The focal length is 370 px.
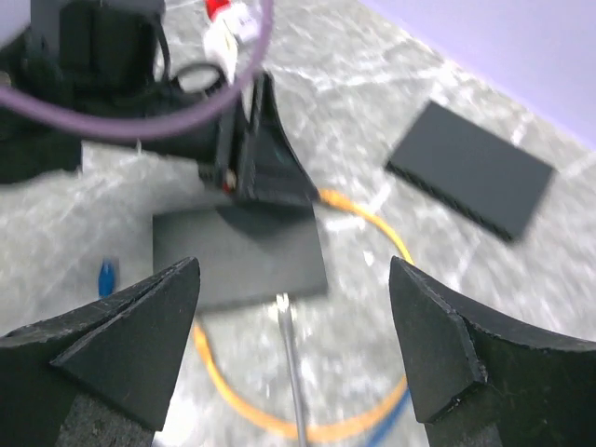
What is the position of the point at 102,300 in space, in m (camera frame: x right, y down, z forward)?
(-0.055, 0.022, 0.099)

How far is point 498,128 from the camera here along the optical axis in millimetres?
444

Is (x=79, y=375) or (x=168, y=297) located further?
(x=168, y=297)

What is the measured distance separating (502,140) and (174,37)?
16.89 inches

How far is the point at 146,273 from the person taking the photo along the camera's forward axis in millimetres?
363

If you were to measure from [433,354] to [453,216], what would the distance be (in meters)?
0.33

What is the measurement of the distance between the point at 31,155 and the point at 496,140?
426mm

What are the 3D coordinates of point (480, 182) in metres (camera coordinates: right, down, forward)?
(0.185, -0.041, 0.385)

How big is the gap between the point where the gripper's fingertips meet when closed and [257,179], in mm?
173

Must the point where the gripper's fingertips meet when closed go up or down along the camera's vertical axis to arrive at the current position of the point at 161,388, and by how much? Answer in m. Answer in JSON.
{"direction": "down", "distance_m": 0.033}

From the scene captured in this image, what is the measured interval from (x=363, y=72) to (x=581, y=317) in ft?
1.20

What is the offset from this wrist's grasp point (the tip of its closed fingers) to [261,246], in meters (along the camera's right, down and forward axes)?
(-0.036, 0.005, 0.201)

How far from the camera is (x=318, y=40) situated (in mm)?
489

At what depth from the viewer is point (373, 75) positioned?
469mm

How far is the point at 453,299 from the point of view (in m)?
0.10

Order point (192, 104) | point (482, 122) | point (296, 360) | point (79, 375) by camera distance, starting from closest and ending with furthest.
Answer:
point (79, 375)
point (192, 104)
point (296, 360)
point (482, 122)

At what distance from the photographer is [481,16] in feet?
1.38

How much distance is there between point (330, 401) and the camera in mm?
324

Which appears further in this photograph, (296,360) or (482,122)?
(482,122)

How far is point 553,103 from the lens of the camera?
435 mm

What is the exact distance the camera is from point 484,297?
0.36m

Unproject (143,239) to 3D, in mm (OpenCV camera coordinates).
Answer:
(-166, 19, 376)

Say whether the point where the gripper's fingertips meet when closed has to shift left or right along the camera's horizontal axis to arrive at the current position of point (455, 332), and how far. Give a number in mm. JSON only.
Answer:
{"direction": "right", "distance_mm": 39}

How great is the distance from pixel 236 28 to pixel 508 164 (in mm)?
308

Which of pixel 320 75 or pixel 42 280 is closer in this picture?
pixel 42 280

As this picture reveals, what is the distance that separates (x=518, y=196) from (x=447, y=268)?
0.11 meters

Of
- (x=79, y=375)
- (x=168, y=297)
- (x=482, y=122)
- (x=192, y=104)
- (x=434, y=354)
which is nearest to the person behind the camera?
(x=79, y=375)
